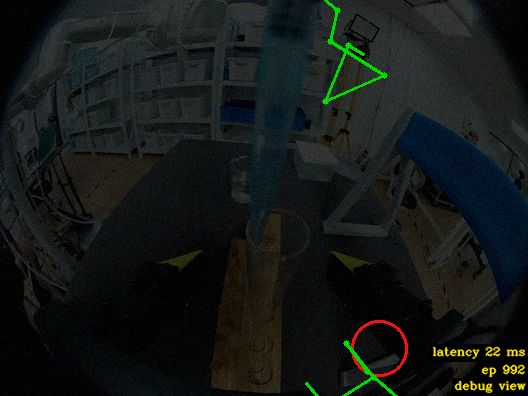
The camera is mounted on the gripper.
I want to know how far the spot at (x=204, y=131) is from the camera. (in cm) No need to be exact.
192 centimeters
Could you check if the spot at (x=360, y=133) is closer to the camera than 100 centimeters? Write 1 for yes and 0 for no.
0
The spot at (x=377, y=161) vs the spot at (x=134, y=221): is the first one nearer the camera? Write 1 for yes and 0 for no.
1
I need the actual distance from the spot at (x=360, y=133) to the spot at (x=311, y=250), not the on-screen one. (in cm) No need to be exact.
237 centimeters
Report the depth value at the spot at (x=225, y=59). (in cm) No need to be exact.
130 centimeters
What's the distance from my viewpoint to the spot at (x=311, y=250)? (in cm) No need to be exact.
29 centimeters
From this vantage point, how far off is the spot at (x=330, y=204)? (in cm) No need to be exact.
40 centimeters
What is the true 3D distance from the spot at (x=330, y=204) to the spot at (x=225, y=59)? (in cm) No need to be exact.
170 centimeters
